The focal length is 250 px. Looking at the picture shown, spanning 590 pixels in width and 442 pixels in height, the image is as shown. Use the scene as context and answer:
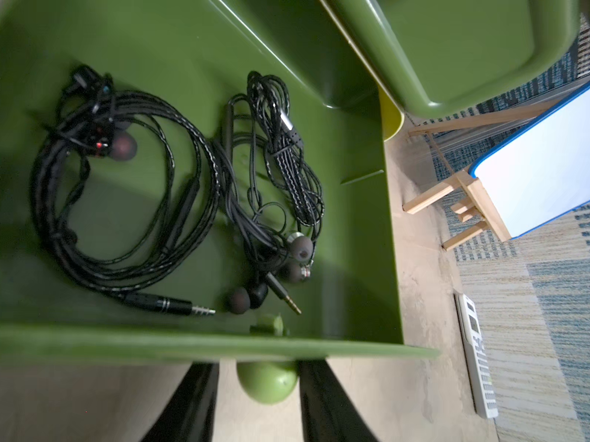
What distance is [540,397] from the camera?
518 millimetres

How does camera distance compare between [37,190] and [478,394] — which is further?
[478,394]

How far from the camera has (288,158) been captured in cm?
13.0

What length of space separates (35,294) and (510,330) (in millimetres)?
725

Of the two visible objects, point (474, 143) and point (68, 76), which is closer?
point (68, 76)

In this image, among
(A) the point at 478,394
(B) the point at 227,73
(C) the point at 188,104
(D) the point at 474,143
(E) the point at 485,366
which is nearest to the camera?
(C) the point at 188,104

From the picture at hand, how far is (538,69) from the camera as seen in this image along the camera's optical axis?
13.4 cm

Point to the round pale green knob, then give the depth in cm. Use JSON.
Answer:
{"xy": [266, 382], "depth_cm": 8.0}

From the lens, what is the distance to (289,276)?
0.14 meters

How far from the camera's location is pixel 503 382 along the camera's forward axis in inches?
21.60

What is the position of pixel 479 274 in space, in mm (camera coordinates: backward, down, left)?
(-609, 109, -398)

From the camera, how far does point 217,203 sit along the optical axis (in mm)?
115

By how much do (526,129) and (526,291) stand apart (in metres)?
0.39

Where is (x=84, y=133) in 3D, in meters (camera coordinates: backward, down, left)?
(-0.073, -0.028, 0.071)

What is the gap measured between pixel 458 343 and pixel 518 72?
1.371 feet

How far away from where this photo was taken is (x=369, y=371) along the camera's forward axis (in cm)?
21.3

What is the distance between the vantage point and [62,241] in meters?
0.07

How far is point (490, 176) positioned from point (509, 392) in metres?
0.44
